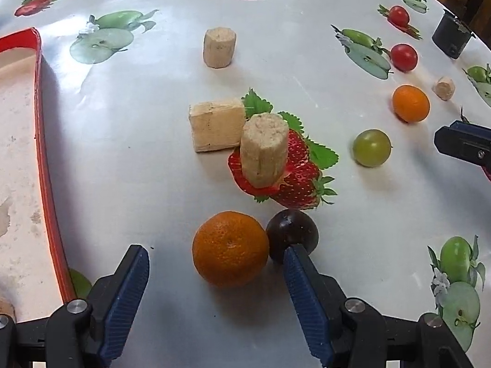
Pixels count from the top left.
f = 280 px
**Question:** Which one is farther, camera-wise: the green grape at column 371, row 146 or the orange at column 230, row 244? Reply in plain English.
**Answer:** For the green grape at column 371, row 146 versus the orange at column 230, row 244, the deeper object is the green grape.

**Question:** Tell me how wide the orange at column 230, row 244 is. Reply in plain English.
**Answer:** For the orange at column 230, row 244, the width is 1.4 in.

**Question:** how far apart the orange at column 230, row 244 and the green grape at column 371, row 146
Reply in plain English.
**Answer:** The actual distance between the orange at column 230, row 244 and the green grape at column 371, row 146 is close to 4.6 in.

